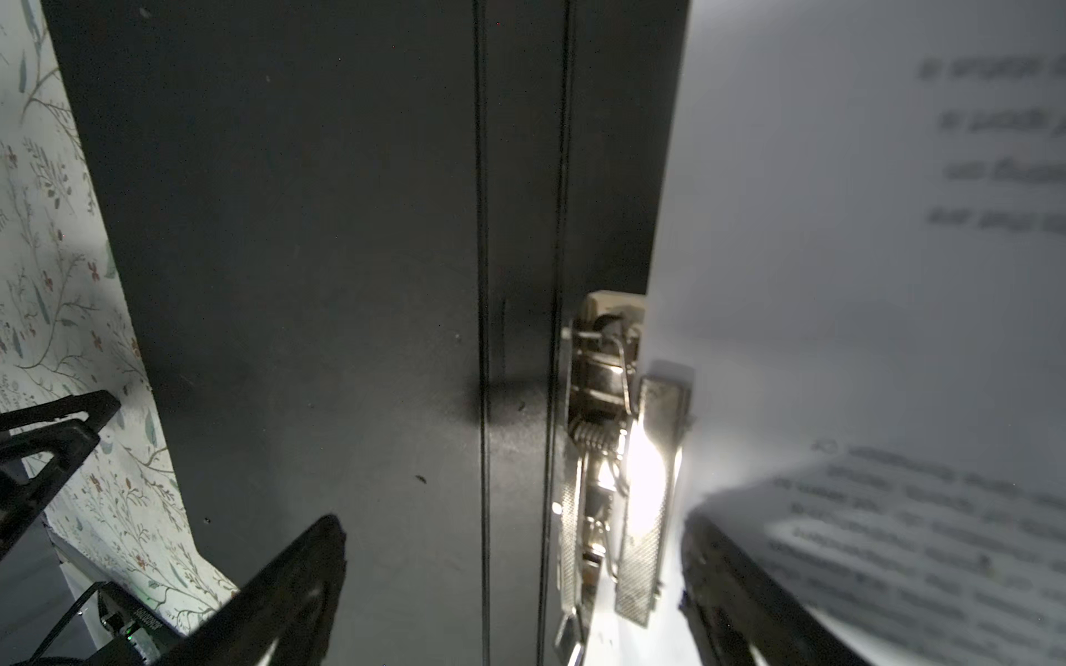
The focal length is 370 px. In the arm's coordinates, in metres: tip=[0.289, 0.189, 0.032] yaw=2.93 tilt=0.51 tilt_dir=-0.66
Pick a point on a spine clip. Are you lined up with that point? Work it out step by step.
Spine clip: pixel (611, 461)
Spot straight below the gripper: (543, 488)
Gap right in the picture: about 0.021 m
Gap up in the picture: about 0.019 m
Picture right, in the arm's axes = (cos(yaw), sin(yaw)) = (cos(2.93), sin(2.93)) = (-0.978, 0.210)
Picture up, in the arm's axes = (-sin(yaw), cos(yaw)) = (-0.210, -0.978)
Move = gap right * picture right + gap up * picture up = 0.021 * (-0.978, 0.210) + 0.019 * (-0.210, -0.978) = (-0.025, -0.014) m
Target = tip + move = (0.289, 0.189) + (-0.025, -0.014) = (0.264, 0.175) m
Length of the move = sqrt((-0.025)^2 + (-0.014)^2) = 0.029 m
Lined up (within 0.02 m)? 0.029 >= 0.02, so no
